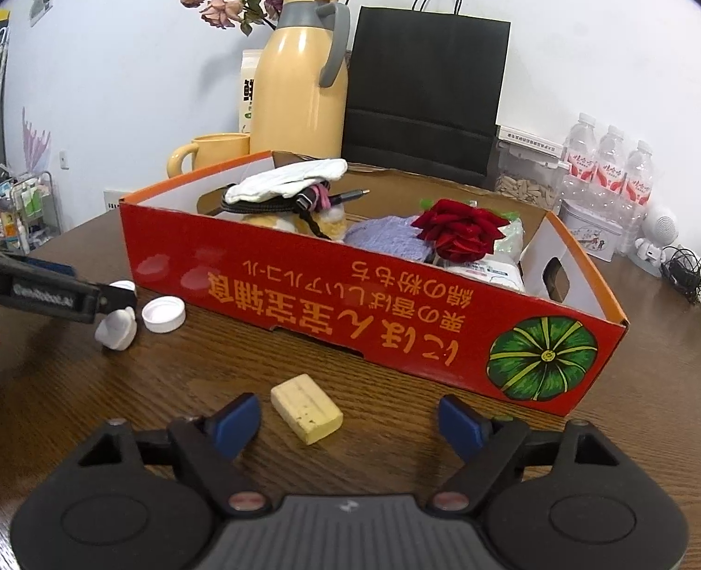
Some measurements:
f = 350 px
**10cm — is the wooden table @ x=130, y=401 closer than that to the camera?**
no

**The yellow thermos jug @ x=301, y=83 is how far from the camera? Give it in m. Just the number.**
0.402

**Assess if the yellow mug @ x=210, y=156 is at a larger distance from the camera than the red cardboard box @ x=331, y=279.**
yes

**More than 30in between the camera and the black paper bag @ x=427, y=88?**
no

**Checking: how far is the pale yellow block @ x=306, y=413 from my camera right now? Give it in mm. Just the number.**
145

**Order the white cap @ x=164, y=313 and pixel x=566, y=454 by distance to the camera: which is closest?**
pixel x=566, y=454

